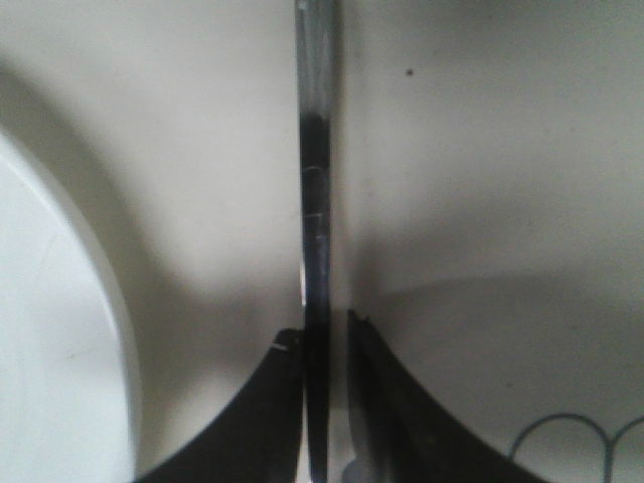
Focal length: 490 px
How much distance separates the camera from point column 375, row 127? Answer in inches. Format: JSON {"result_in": 4.7}
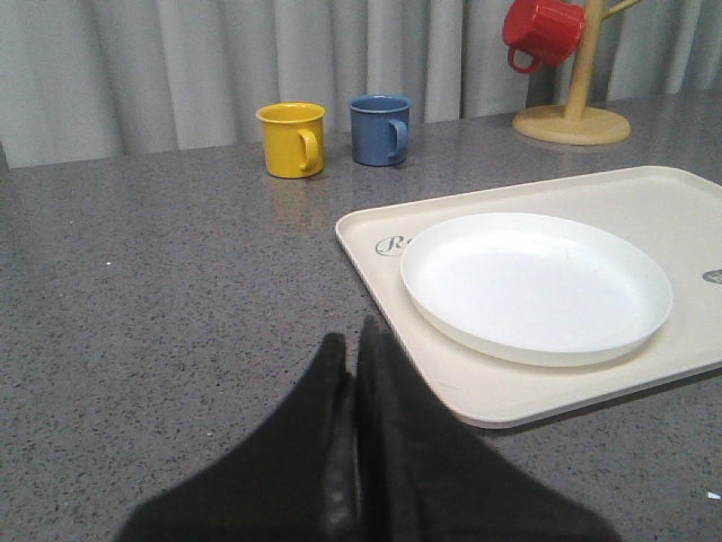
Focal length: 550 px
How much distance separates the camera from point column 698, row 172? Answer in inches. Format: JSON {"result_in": 24.1}
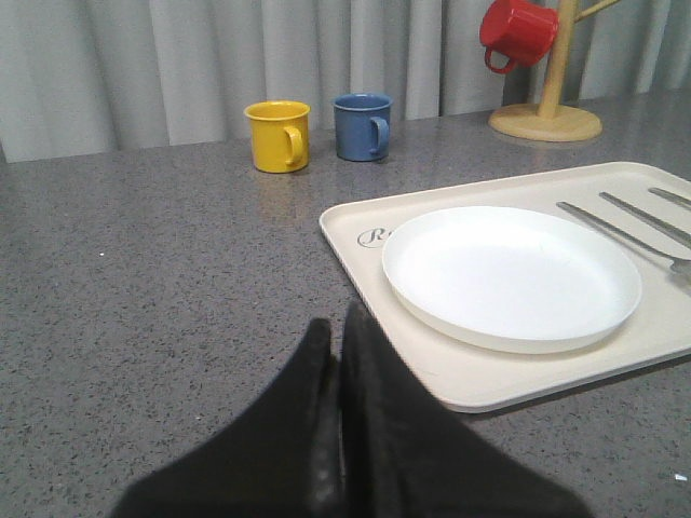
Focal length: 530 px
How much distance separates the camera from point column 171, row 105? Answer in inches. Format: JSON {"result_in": 27.5}
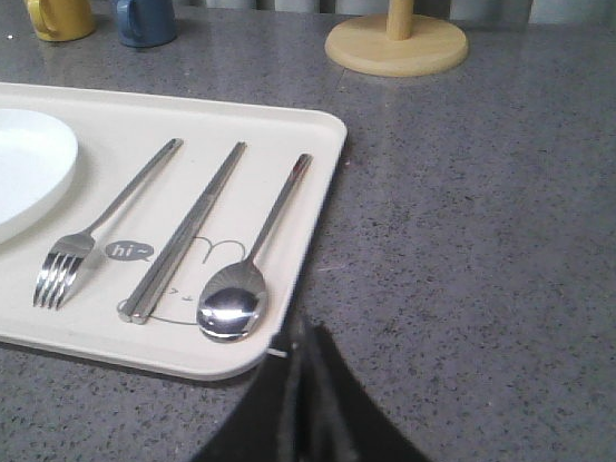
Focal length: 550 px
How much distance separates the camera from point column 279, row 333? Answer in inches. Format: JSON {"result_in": 11.4}
